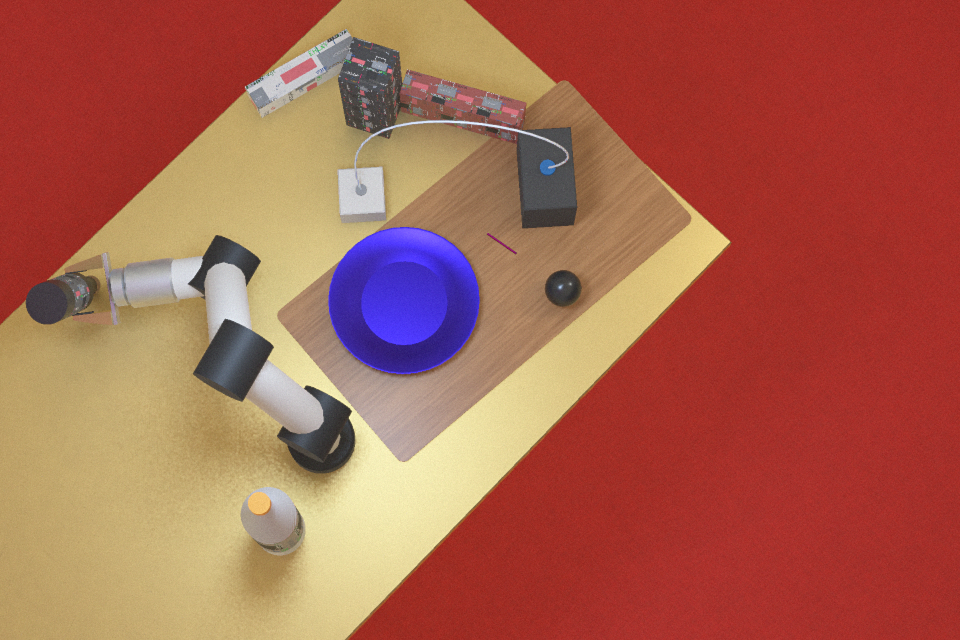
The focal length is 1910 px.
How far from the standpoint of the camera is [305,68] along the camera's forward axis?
117.46 inches

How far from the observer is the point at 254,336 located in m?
2.536

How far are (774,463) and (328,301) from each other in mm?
1100

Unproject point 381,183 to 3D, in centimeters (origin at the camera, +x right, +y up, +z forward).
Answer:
(-15.1, 20.9, 293.0)

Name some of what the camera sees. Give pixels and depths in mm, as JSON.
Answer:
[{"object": "bottle", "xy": [273, 521], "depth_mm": 2636}]

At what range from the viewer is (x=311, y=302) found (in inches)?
115.67

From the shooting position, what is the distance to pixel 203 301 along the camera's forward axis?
115.75 inches

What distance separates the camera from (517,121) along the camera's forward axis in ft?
9.563

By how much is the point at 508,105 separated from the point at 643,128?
2.937ft

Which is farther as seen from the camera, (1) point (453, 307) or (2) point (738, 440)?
(2) point (738, 440)

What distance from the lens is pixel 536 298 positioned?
9.651ft

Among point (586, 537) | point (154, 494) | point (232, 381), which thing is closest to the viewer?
point (232, 381)

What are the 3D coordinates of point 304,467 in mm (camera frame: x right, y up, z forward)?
(-262, -220, 2854)

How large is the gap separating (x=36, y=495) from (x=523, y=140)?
906 mm

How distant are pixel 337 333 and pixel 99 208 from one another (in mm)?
1005

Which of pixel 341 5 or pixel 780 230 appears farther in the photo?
pixel 780 230

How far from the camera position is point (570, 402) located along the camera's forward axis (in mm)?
2908

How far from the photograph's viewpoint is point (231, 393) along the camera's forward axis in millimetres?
2540
